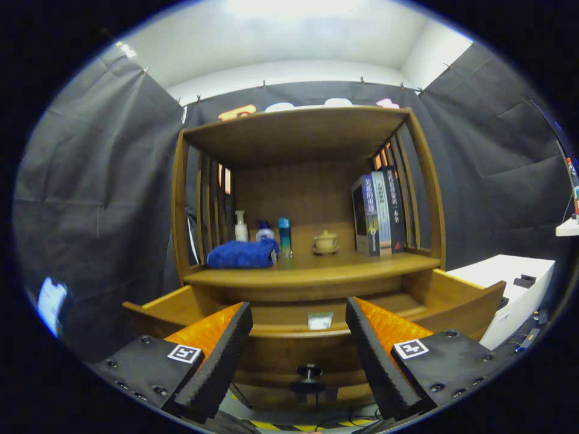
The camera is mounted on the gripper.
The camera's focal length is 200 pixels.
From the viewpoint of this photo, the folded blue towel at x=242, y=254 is 484 mm away.
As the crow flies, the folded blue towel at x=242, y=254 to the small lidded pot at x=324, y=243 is 261 mm.
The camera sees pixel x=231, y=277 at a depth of 395 mm.
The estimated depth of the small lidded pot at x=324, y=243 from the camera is 606 mm.
